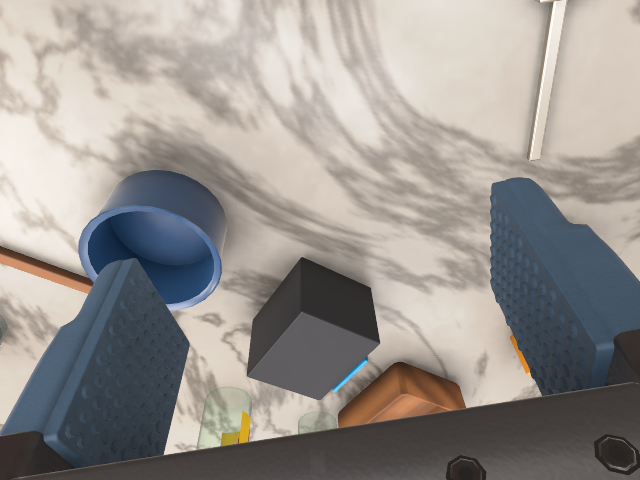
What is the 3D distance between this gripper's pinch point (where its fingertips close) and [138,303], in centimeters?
5.0

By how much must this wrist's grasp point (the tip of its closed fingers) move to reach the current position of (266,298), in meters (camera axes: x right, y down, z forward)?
(-0.054, 0.049, 0.323)

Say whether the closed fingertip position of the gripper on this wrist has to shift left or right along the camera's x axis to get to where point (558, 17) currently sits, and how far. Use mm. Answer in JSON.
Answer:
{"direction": "right", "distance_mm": 154}

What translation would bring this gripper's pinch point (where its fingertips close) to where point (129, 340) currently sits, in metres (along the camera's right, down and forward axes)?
(-0.048, 0.016, -0.017)

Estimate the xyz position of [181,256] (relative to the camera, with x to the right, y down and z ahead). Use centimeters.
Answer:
(-12.5, 1.5, 41.2)

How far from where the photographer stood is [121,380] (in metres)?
0.106

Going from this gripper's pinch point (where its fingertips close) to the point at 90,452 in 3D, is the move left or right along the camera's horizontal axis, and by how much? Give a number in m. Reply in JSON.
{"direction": "left", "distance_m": 0.046}

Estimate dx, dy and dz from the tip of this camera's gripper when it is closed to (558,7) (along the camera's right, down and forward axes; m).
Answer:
(0.152, -0.158, 0.162)

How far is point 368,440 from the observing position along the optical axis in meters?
0.063

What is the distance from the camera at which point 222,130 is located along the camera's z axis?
0.343 m

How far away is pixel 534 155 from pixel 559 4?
0.355 feet

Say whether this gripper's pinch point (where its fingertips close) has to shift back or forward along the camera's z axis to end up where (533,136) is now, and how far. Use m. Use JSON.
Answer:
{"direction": "forward", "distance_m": 0.217}

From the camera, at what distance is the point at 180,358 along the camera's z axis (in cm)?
13.9

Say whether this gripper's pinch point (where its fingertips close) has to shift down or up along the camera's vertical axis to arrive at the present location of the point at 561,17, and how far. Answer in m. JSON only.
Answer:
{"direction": "up", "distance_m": 0.154}

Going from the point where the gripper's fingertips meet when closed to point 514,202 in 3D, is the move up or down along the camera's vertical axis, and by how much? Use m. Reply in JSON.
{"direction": "up", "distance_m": 0.018}

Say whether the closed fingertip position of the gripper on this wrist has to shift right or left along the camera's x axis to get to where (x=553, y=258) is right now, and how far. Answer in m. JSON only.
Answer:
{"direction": "right", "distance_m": 0.045}

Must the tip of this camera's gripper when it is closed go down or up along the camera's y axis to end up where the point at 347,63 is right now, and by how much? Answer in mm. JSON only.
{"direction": "up", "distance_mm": 131}

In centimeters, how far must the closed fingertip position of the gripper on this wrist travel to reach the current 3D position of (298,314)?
24.5
